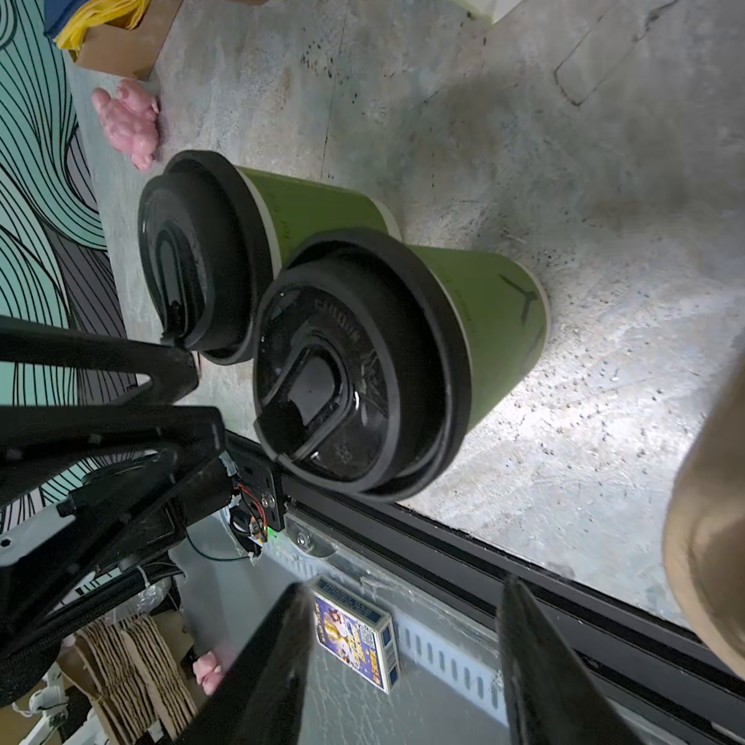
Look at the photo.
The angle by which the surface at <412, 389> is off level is 73 degrees.
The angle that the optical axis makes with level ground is 43 degrees.
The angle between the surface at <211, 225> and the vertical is 24 degrees.
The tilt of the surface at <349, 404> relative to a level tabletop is 5 degrees.
